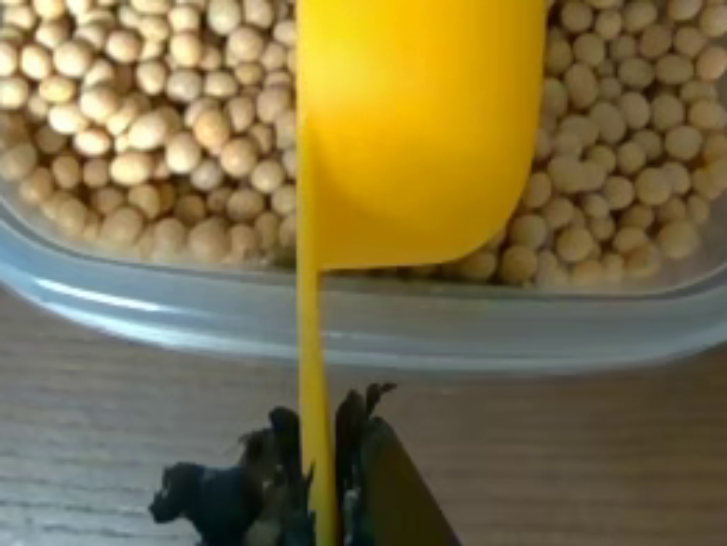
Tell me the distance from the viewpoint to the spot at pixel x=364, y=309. approx. 14.3 cm
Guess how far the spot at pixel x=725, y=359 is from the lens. approx. 22.1 cm
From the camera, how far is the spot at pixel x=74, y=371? approx. 20.7 cm
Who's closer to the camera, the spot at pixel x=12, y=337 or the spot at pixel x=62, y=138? the spot at pixel x=62, y=138
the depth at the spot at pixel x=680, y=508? approx. 21.9 cm
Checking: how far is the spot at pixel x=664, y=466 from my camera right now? approx. 21.9 cm
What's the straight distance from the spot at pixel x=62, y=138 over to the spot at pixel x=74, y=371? approx. 7.0 cm
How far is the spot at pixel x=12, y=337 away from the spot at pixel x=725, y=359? approx. 16.6 cm
